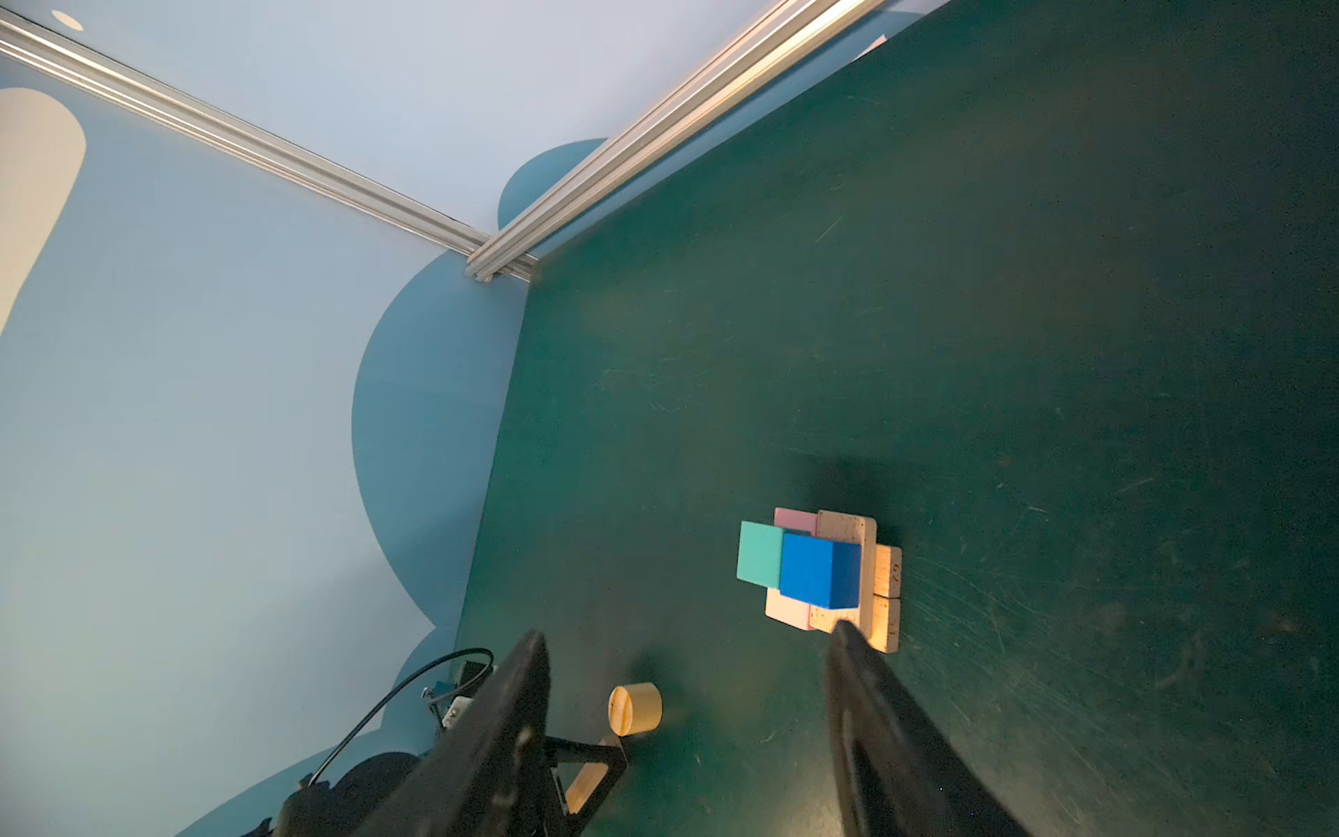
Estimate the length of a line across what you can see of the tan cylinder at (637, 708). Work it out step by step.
Physical span ≈ 4.0 cm
Edge pixels: (609, 712), (662, 705)
Span in pixels = sqrt((662 - 609)^2 + (712 - 705)^2) = 53 px
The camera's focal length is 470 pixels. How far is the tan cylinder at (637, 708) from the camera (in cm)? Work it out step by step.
Distance = focal length * physical span / span in pixels = 470 * 4.0 / 53 = 35.5 cm
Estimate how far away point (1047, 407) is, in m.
0.228
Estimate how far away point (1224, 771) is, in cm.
16.6
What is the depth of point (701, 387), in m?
0.417
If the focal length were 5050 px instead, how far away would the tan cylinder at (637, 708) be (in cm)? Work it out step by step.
Distance = focal length * physical span / span in pixels = 5050 * 4.0 / 53 = 381.1 cm
